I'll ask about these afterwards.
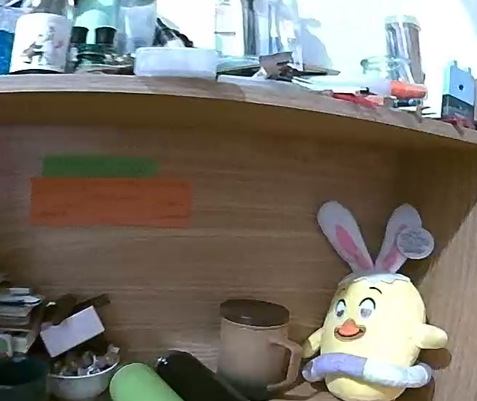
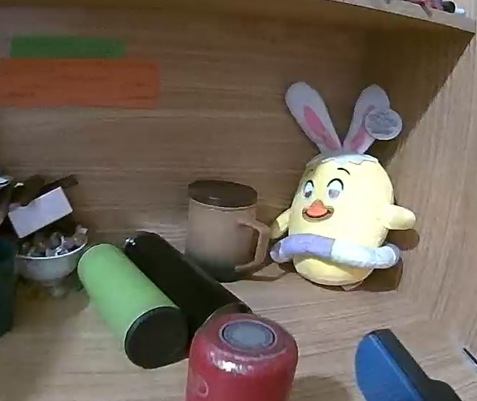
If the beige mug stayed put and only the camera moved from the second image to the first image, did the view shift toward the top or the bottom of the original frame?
the top
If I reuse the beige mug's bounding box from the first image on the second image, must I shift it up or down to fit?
up
